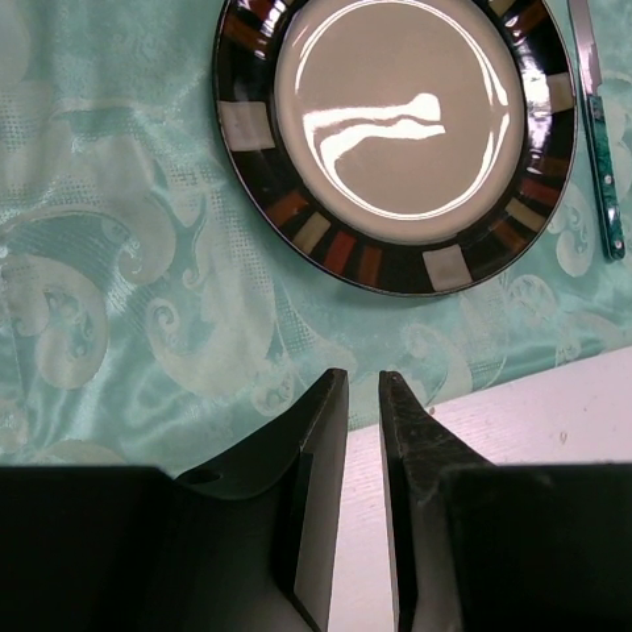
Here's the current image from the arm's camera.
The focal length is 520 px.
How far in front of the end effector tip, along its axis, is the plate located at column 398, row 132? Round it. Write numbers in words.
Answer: twenty centimetres
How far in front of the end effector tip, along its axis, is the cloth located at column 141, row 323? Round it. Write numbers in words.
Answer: nine centimetres
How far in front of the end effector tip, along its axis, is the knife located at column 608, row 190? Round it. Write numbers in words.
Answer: twenty-two centimetres
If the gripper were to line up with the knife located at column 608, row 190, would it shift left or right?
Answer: right
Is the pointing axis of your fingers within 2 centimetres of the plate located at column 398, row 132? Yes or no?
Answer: no
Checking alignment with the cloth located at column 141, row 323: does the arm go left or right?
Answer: left
